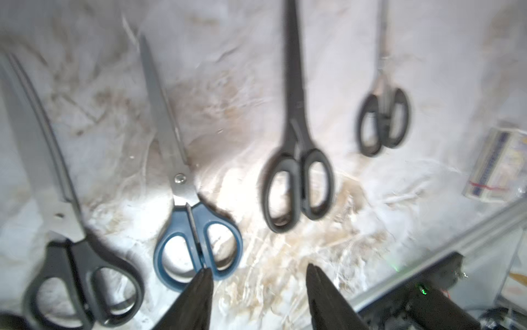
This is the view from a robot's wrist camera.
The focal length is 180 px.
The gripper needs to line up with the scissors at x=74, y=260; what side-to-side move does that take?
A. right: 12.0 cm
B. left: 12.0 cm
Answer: B
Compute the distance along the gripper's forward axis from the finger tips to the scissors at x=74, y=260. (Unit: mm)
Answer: 19 mm
